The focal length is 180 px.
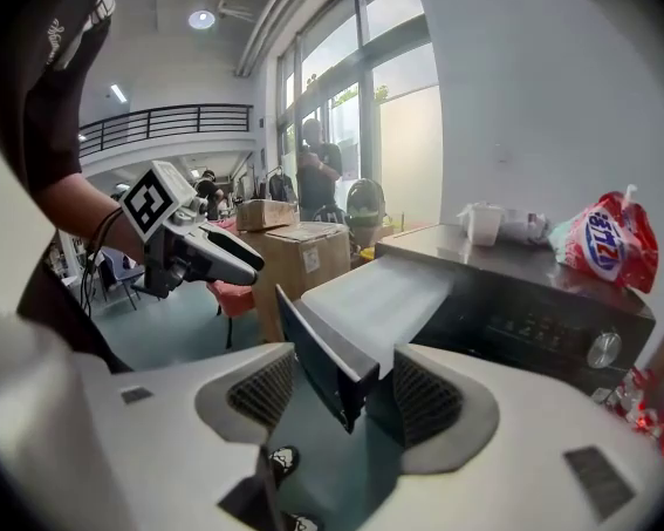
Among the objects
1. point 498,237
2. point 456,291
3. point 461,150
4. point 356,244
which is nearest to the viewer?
point 456,291

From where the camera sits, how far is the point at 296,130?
8.332ft

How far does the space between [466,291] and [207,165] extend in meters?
6.107

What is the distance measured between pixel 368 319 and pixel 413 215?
1.525 metres

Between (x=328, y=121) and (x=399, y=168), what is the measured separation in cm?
136.5

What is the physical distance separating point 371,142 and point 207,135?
12.735ft

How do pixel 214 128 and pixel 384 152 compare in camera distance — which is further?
pixel 214 128

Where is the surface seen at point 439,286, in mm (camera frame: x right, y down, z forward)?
(185, 38, 273)

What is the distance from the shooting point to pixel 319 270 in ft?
2.518

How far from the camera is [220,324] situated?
136.7 centimetres

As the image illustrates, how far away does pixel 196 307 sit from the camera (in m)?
1.575

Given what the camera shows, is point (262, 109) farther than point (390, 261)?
Yes

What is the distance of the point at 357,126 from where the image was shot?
1.672 meters

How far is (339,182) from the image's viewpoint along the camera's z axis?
215.7 centimetres

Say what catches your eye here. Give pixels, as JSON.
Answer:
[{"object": "panel", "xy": [324, 363]}]

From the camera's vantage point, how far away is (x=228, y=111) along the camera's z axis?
3062mm

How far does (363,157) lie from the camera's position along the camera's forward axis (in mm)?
1695

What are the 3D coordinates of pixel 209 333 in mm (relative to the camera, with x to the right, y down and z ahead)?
(-1006, 559, 1252)
